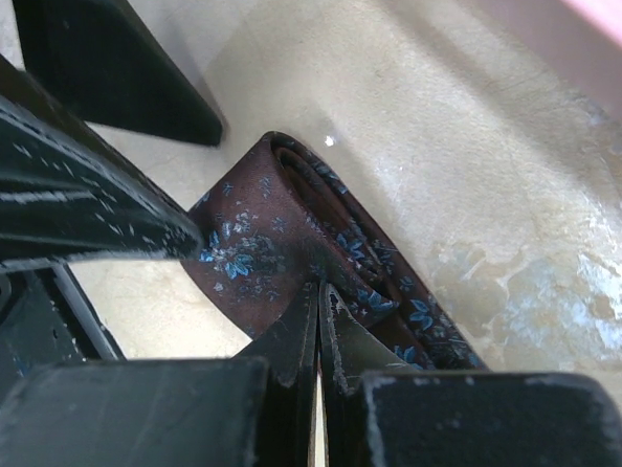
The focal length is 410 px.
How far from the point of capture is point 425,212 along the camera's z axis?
15.5cm

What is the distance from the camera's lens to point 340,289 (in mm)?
142

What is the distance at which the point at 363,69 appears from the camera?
0.161 m

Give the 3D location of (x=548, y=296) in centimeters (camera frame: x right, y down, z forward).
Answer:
(8.2, 2.2, 13.8)

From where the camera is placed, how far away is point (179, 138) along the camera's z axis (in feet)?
0.613

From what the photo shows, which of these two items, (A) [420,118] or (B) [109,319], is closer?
(A) [420,118]

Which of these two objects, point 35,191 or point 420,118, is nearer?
point 35,191

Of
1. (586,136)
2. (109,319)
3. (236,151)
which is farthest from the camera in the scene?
(109,319)

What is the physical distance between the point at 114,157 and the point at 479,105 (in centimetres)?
11.9

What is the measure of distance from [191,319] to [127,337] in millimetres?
55

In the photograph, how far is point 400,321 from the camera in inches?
5.88

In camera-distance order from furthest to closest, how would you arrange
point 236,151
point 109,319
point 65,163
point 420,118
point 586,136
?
1. point 109,319
2. point 236,151
3. point 420,118
4. point 586,136
5. point 65,163

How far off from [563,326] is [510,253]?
0.098 feet

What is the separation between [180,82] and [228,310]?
9.5cm

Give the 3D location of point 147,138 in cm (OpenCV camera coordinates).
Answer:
(-8.6, -5.0, 21.9)

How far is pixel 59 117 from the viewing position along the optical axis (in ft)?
0.331

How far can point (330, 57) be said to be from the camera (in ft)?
0.549

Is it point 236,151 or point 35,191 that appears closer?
point 35,191

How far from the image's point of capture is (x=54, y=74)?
16.4 cm

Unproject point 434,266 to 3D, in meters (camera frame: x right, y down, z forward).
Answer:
(0.047, 0.013, 0.156)

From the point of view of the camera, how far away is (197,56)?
0.651 ft

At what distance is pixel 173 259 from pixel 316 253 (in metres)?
0.047

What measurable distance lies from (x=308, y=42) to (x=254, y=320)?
0.115 metres
